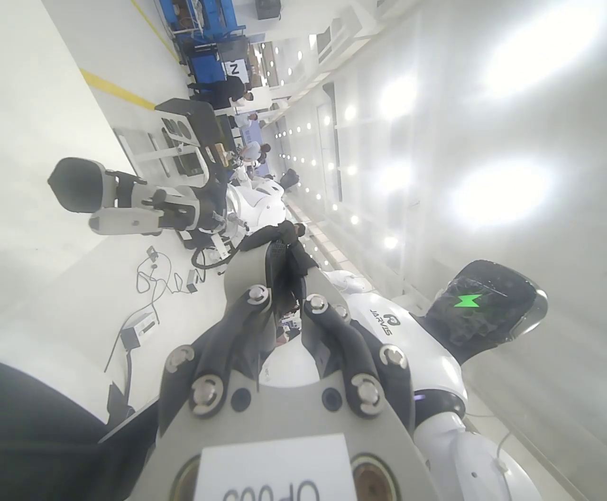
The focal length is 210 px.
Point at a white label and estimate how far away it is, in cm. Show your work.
Pixel: (308, 468)
Opposite edges: (199, 467), (350, 467)
Size in the image = 350 - 199 = 151 px
Real size ≈ 3.2 cm
Distance = focal length × real size / size in the image = 210 × 3.2 / 151 = 4.5 cm
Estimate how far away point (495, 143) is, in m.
3.223
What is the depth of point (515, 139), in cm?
303.4
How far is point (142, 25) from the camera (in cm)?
318.8
